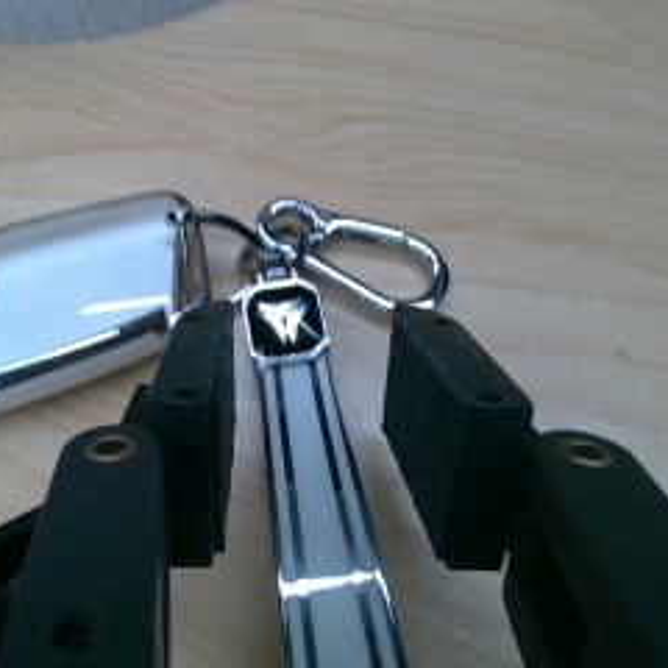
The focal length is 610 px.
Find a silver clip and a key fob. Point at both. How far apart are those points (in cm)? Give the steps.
Silver clip: pixel (299, 226), depth ≈ 14.6 cm
Key fob: pixel (37, 304), depth ≈ 12.9 cm
Difference in the image plane ≈ 6.0 cm
Depth difference = 14.6 - 12.9 = 1.7 cm
Total distance = √(difference in the image plane² + depth difference²) = √(6.0² + 1.7²) = 6.2 cm
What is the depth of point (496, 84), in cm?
17.1
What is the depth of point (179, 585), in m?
0.11
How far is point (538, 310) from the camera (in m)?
0.13
